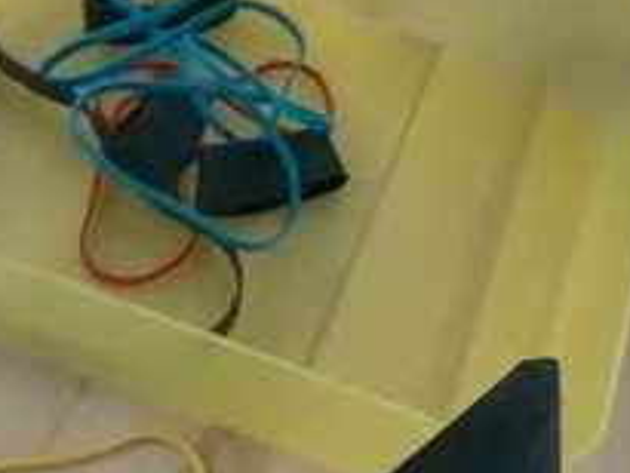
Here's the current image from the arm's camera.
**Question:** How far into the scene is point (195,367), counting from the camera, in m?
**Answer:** Approximately 0.258 m.

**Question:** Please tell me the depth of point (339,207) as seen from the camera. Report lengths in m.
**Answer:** It's 0.341 m away.

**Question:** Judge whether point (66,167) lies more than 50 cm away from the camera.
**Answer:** no

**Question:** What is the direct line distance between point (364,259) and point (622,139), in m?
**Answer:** It's about 0.109 m.

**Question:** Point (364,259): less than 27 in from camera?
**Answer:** yes

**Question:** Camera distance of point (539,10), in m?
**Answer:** Estimated at 0.354 m.

